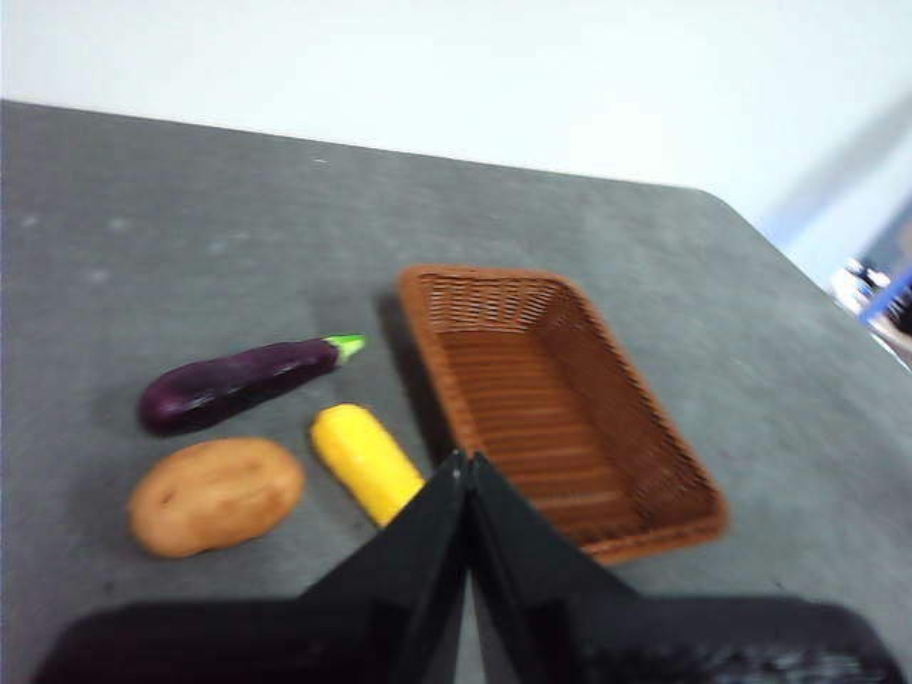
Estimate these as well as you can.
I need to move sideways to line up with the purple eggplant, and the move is 6.7 inches left.
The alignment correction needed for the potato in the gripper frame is 5.3 inches left and 5.1 inches down.
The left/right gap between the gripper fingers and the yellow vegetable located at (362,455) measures 2.7 inches left.
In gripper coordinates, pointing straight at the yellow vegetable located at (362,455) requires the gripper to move down.
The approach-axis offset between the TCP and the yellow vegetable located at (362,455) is 10.3 inches.
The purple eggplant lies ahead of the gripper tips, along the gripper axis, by 10.6 inches.
